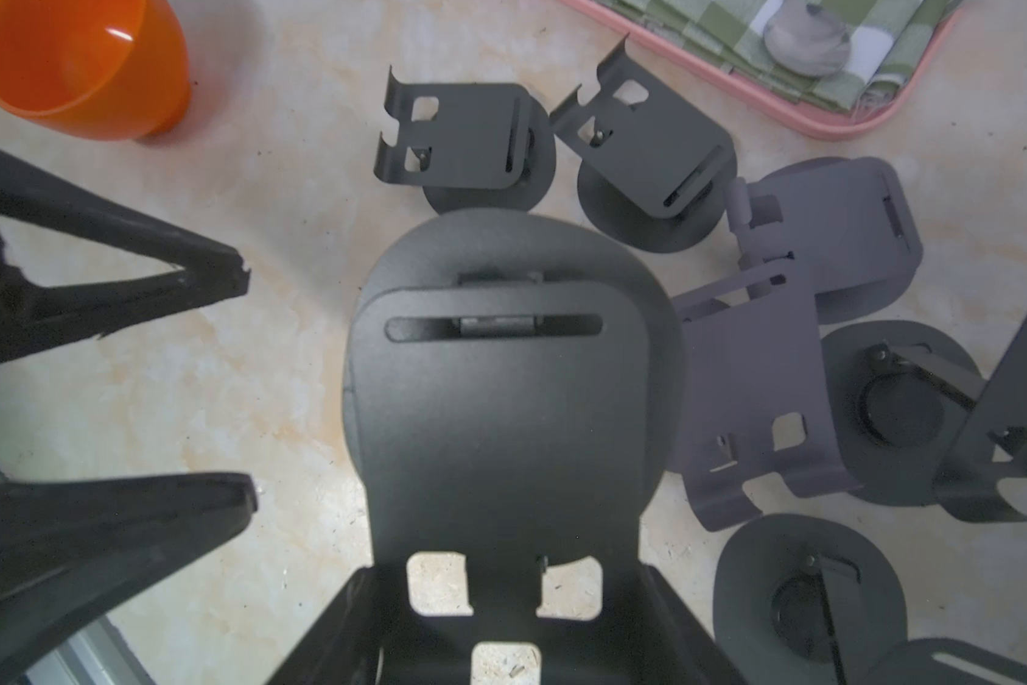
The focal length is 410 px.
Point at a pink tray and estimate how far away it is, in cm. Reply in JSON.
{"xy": [819, 125], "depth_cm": 21.5}
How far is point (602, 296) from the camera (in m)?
0.074
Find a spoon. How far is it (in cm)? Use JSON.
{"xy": [806, 38], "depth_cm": 21.0}
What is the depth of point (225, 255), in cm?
13.2
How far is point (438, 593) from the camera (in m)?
0.213
